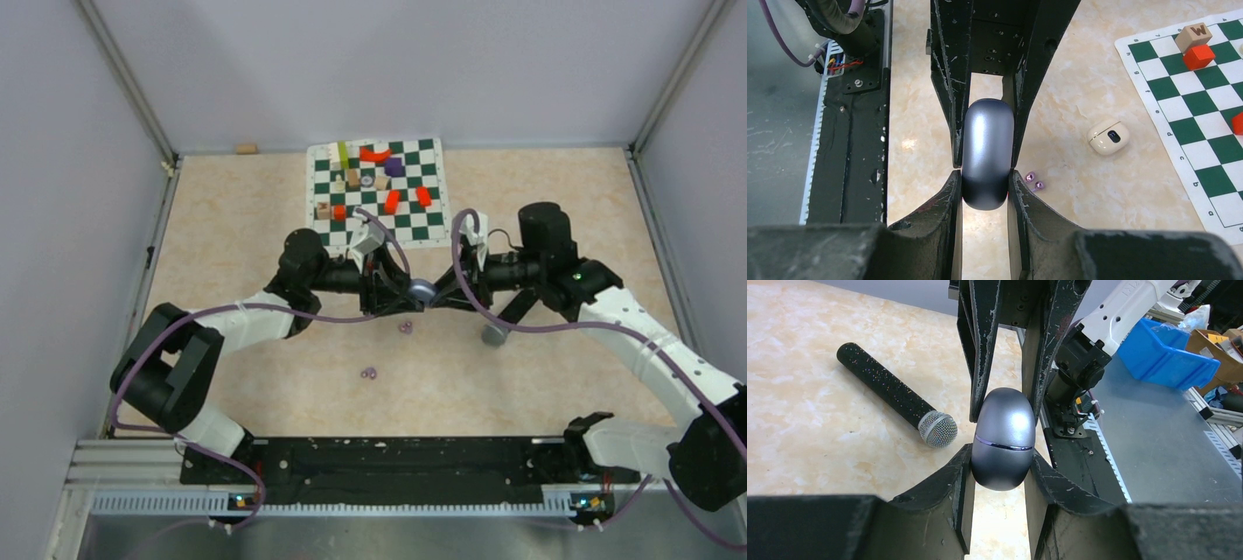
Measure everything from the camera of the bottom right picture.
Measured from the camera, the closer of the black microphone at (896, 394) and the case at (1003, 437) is the case.
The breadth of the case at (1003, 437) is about 2.7 cm.
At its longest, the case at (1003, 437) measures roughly 4.8 cm.
